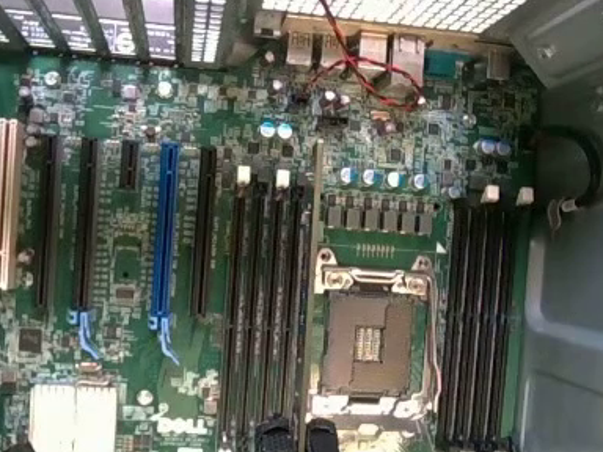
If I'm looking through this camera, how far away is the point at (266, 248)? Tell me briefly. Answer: From where the picture was taken, the point at (266, 248) is about 33.5 cm away.
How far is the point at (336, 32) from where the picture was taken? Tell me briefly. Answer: The z-distance from the camera to the point at (336, 32) is 32.5 cm.
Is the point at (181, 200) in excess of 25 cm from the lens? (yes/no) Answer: yes
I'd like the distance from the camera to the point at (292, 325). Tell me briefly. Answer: Relative to the camera, the point at (292, 325) sits at a depth of 33.5 cm.
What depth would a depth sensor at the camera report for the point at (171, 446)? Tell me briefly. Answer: The camera is separated from the point at (171, 446) by 32.3 cm.
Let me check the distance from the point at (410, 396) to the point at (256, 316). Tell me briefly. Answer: As the crow flies, the point at (410, 396) to the point at (256, 316) is 9.9 cm.
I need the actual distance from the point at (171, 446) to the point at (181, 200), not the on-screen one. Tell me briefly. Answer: The straight-line distance between the point at (171, 446) and the point at (181, 200) is 13.4 cm.
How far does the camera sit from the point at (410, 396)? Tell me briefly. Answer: Measured from the camera, the point at (410, 396) is 34.8 cm away.
